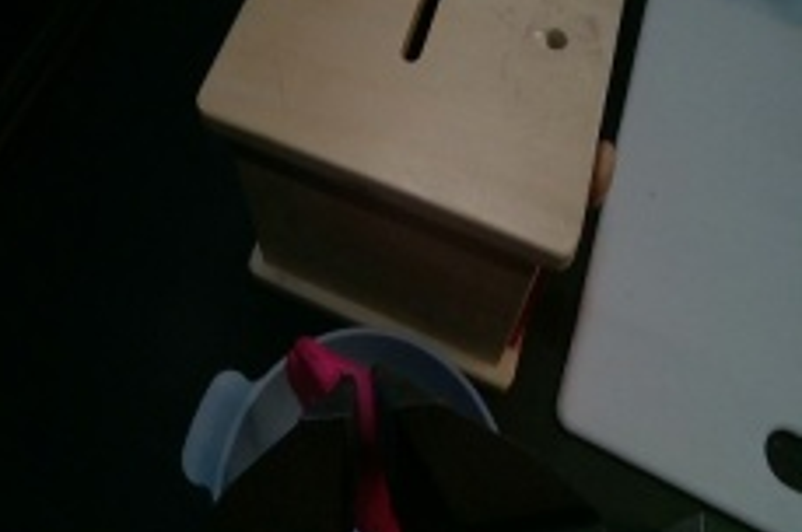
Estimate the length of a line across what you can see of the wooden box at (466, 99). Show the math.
Actual span ≈ 16.4 cm
Endpoints: (249, 0), (593, 157)
Span in the image = sqrt((593 - 249)^2 + (157 - 0)^2) = 378 px
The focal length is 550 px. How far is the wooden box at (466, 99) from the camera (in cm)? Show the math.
Distance = focal length * actual span / span in the image = 550 * 16.4 / 378 = 23.9 cm
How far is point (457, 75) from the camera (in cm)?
23.7
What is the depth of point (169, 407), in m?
0.312
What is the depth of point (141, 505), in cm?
29.4
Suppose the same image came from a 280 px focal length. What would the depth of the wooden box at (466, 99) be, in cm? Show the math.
Distance = focal length * actual span / span in the image = 280 * 16.4 / 378 = 12.1 cm
